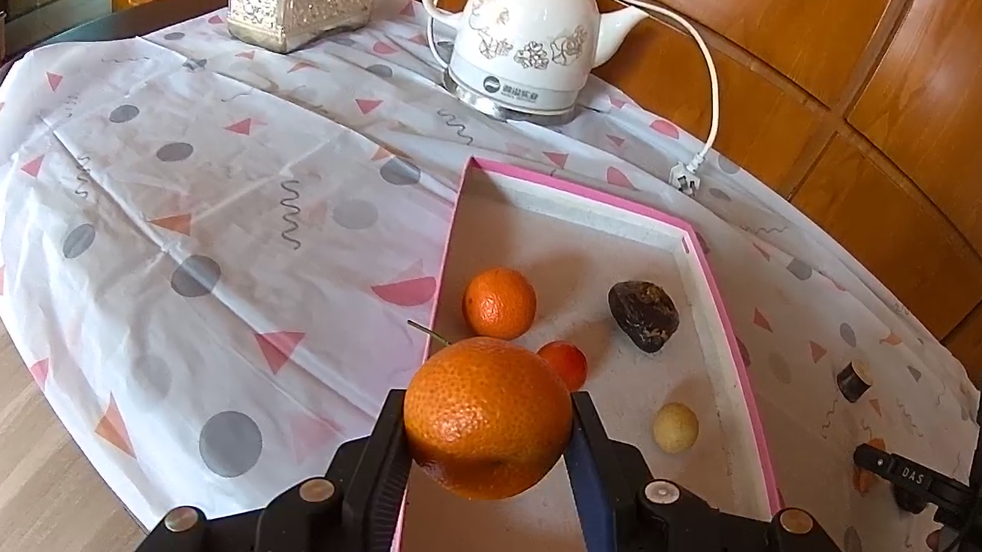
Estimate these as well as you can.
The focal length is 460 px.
distance from the orange at (488, 414) to the dark lumpy fruit at (642, 308)? Tell me briefly. -> Close to 19.8 cm.
I'm curious how wide the orange at (488, 414) is. Tell me briefly. -> Probably around 3.6 cm.
The orange at (488, 414) or the dark lumpy fruit at (642, 308), which one's closer? Tell me briefly. -> The closer one is the orange.
